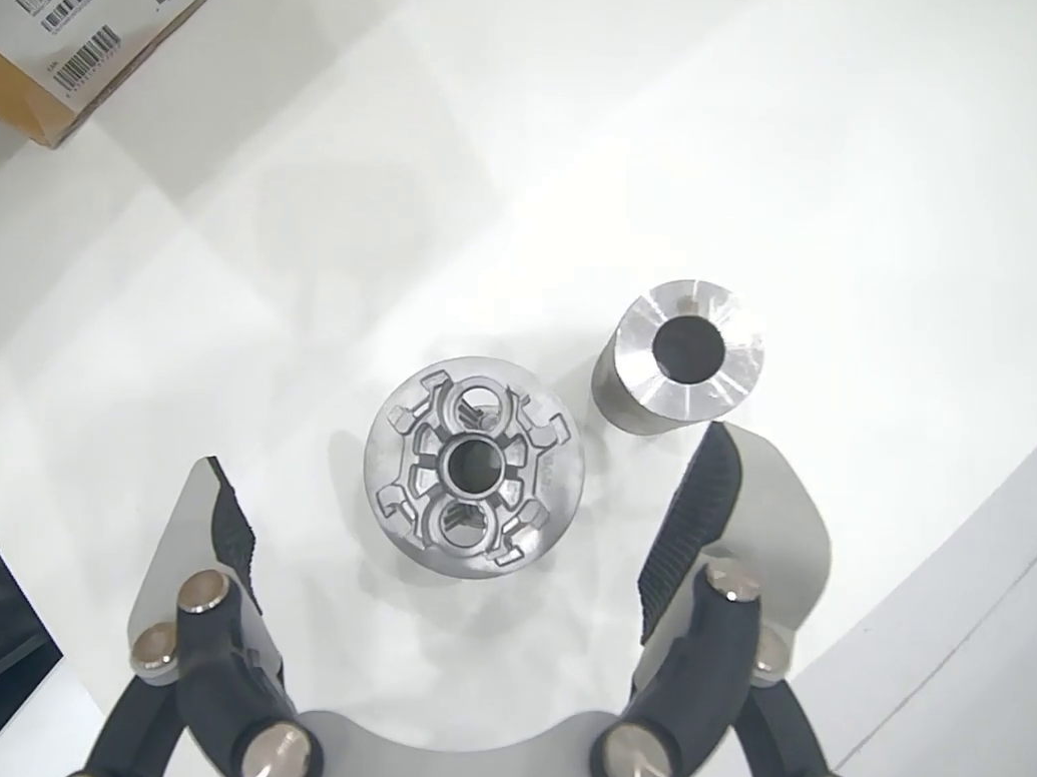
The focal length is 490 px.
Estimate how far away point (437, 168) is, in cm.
18.7
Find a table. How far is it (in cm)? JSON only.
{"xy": [553, 132], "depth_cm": 18.2}
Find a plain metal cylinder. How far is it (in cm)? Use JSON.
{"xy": [679, 369], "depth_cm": 12.8}
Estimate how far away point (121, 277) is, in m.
0.20
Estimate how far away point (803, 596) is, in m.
0.08
